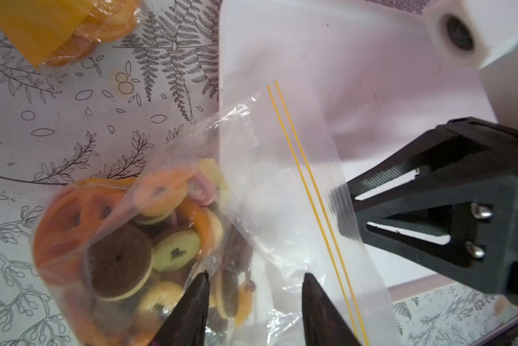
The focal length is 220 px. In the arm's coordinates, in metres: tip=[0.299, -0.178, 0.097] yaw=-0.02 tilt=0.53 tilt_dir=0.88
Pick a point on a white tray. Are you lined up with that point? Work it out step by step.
White tray: pixel (299, 33)
Where the gripper would land: (221, 218)
Gap right in the image ≈ 0.064 m
Gap up in the image ≈ 0.139 m
Image right, in the arm's axes = (cos(yaw), sin(yaw)) = (cos(-0.02), sin(-0.02)) = (1.000, -0.020)
Image up, in the arm's axes = (-sin(yaw), cos(yaw)) = (0.020, 1.000)
Move = gap right · image right + gap up · image up = 0.064 · (1.000, -0.020) + 0.139 · (0.020, 1.000) = (0.067, 0.138) m
Goal = tip + move = (0.299, -0.178) + (0.067, 0.138) = (0.366, -0.040) m
Length of the move = √(0.067² + 0.138²) = 0.153 m
Lined up (within 0.02 m)? 0.153 ≥ 0.02, so no
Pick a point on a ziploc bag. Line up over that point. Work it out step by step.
Ziploc bag: pixel (62, 3)
Where the gripper would land: (221, 218)
Gap right in the image ≈ -0.082 m
Gap up in the image ≈ 0.120 m
Image right, in the arm's axes = (cos(yaw), sin(yaw)) = (cos(-0.02), sin(-0.02)) = (1.000, -0.020)
Image up, in the arm's axes = (-sin(yaw), cos(yaw)) = (0.020, 1.000)
Move = gap right · image right + gap up · image up = -0.082 · (1.000, -0.020) + 0.120 · (0.020, 1.000) = (-0.080, 0.122) m
Goal = tip + move = (0.299, -0.178) + (-0.080, 0.122) = (0.219, -0.056) m
Length of the move = √((-0.080)² + 0.122²) = 0.146 m
Already lined up (within 0.02 m)? 0.146 ≥ 0.02, so no
